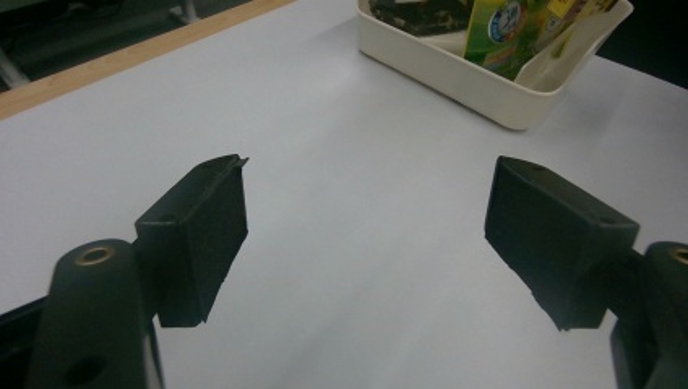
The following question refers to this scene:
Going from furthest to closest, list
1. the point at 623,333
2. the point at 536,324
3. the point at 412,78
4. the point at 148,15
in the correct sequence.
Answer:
the point at 148,15 > the point at 412,78 > the point at 536,324 > the point at 623,333

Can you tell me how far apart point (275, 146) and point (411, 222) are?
133 mm

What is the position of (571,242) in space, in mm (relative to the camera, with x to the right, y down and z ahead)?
(49, 10, 75)

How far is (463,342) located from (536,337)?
4.8 cm

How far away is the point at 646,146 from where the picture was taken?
0.34 metres

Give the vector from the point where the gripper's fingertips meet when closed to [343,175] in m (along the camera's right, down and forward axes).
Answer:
(-0.005, -0.011, 0.183)

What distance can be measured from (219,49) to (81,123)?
0.16 metres

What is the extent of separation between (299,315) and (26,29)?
2118 millimetres

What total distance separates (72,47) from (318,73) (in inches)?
67.45

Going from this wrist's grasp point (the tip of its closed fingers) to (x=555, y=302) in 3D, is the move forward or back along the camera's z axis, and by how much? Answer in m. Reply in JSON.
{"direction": "back", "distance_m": 0.028}

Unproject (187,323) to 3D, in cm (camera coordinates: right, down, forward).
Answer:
(-3.5, 2.9, 7.8)

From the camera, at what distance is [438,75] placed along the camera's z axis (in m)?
0.35

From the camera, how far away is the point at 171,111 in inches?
12.79

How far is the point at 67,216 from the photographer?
246 millimetres

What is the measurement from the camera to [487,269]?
24.5 cm

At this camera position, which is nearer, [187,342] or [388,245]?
[187,342]

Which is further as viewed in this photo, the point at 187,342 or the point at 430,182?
the point at 430,182

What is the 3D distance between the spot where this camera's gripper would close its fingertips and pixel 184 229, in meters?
0.05

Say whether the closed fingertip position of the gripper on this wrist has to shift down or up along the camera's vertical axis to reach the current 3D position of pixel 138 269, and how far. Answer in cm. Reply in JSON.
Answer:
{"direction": "down", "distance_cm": 1.9}

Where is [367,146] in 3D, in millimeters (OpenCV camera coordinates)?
(21, -43, 315)

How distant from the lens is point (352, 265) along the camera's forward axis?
0.787 ft

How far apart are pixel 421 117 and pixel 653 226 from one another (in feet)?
0.69

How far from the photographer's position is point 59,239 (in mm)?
234

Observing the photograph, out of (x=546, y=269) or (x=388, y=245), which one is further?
(x=388, y=245)

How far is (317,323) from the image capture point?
21.3cm

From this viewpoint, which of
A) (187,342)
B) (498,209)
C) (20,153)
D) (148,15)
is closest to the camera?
(498,209)

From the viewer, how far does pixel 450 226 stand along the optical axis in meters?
0.27
